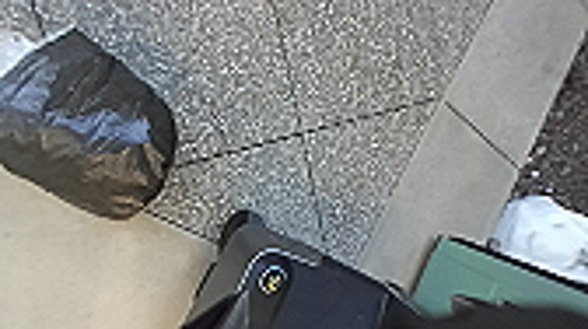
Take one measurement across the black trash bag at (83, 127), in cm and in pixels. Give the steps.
True size ≈ 25.9 cm
Edge pixels: (50, 191), (117, 65)
Size in pixels = √((117 - 50)² + (191 - 65)²) = 143 px
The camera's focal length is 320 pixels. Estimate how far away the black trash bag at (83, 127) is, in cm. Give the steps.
Distance from the camera = focal length · true size / size in pixels = 320 · 25.9 / 143 = 58.0 cm
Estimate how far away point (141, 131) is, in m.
0.577
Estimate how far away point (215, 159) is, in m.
0.850
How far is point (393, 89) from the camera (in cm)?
98.9
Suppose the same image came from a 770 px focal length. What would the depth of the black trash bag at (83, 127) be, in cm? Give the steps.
Distance from the camera = focal length · true size / size in pixels = 770 · 25.9 / 143 = 139.5 cm
